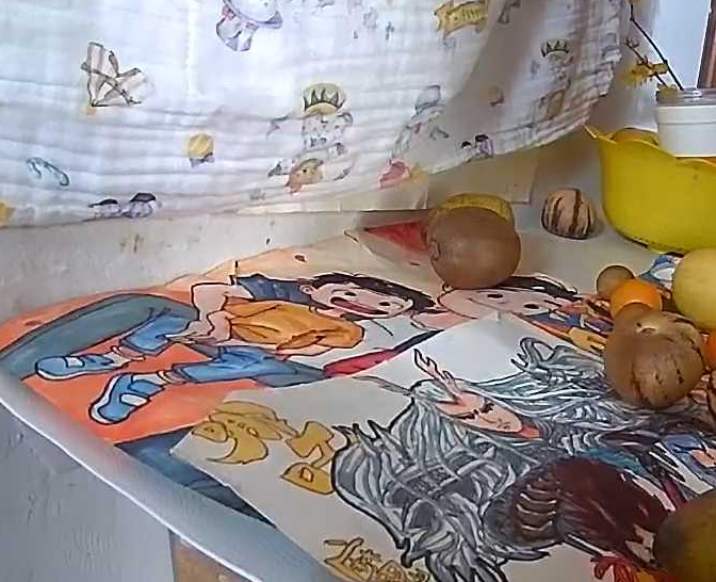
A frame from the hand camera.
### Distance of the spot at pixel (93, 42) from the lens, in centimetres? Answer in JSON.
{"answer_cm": 33.7}

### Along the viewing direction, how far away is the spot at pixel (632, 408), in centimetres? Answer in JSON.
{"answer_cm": 35.3}

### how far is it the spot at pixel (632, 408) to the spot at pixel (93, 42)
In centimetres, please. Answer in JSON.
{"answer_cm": 30.5}

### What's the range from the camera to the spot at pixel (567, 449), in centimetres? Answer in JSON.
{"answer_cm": 30.0}

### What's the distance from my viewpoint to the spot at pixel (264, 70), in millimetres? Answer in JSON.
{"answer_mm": 397}

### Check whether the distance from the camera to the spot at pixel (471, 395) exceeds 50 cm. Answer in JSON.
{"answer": false}

